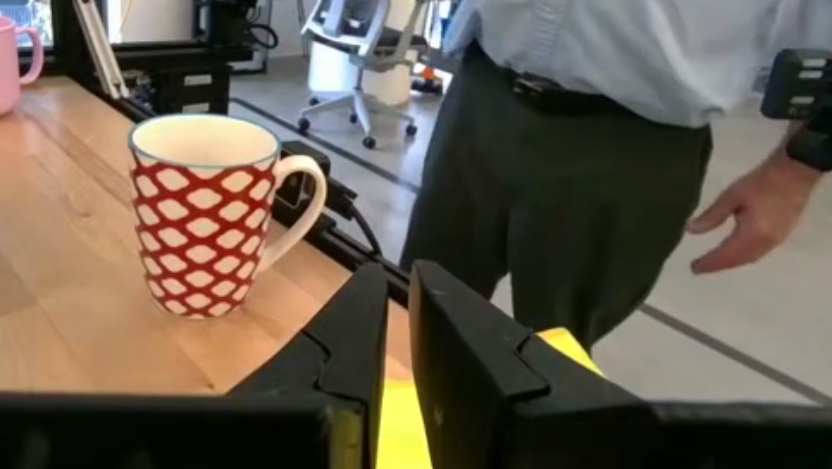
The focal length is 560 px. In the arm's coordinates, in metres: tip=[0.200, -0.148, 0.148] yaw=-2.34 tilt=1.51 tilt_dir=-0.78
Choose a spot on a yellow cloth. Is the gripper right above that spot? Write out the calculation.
Yellow cloth: at (403, 468)
Going straight down, the gripper lands: below the image
Offset right in the image ~ 0.033 m
Offset up in the image ~ 0.074 m
Image right, in the arm's axes = (cos(yaw), sin(yaw)) = (cos(-2.34), sin(-2.34)) = (-0.696, -0.718)
Image up, in the arm's axes = (-sin(yaw), cos(yaw)) = (0.718, -0.696)
Move = offset right * image right + offset up * image up = 0.033 * (-0.696, -0.718) + 0.074 * (0.718, -0.696) = (0.030, -0.075) m
Target = tip + move = (0.200, -0.148) + (0.030, -0.075) = (0.230, -0.223) m
Distance to move = sqrt(0.030**2 + (-0.075)**2) = 0.081 m
Lined up (within 0.02 m)? 0.081 >= 0.02, so no
